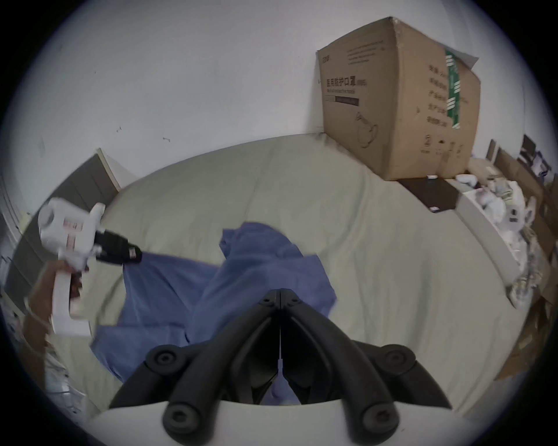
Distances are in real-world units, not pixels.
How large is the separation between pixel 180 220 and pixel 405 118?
2.154ft

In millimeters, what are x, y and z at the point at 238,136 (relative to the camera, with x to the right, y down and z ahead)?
(-225, -484, 826)

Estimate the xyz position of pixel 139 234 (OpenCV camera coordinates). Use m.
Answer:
(-0.417, 0.032, 0.381)

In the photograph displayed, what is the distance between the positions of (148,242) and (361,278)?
1.603ft

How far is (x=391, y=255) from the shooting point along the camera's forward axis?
24.0 cm

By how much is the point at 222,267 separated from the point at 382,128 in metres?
0.53

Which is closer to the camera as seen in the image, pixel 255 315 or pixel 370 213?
pixel 255 315

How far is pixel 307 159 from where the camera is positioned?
554 millimetres

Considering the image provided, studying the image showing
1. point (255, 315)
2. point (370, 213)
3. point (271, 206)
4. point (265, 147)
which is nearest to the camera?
point (255, 315)

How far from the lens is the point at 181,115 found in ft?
2.22

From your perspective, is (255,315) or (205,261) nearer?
(255,315)

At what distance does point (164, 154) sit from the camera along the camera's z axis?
80.3 centimetres

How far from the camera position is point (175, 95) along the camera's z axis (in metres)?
0.59

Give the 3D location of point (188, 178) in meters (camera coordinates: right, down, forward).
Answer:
(-0.374, -0.187, 0.602)

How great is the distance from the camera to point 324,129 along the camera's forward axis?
823 mm

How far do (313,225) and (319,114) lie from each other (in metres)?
0.79

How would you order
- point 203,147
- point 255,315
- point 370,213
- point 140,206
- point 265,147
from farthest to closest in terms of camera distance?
point 203,147 → point 265,147 → point 140,206 → point 370,213 → point 255,315

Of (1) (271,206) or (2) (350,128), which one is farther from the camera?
(2) (350,128)

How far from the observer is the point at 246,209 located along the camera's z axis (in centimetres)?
38.4

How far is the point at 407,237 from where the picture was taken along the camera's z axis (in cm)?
26.0

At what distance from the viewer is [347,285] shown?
0.22m

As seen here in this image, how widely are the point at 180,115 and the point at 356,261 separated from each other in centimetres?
103.3

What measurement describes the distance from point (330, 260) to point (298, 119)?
0.83 m
